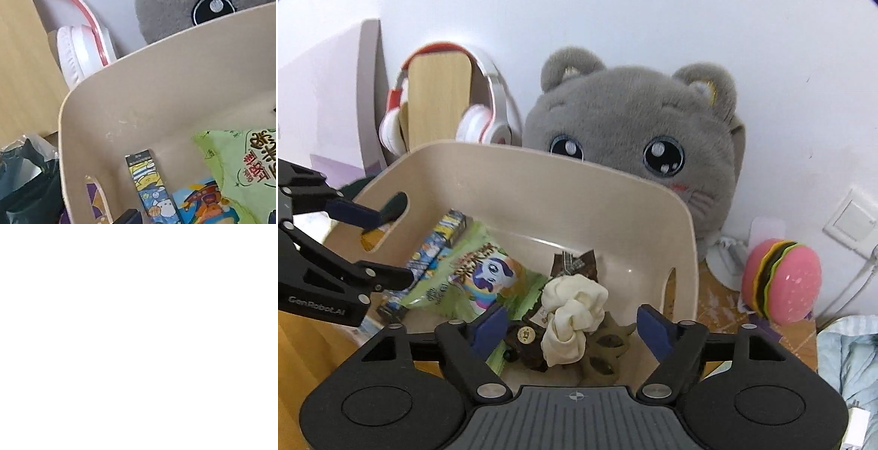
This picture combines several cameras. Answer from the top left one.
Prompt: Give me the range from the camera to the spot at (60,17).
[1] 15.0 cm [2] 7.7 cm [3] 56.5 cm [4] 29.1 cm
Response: 4

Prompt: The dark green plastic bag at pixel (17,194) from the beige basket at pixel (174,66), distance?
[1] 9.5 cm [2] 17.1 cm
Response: 2

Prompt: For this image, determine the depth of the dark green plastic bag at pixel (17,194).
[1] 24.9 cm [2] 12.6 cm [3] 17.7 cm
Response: 1

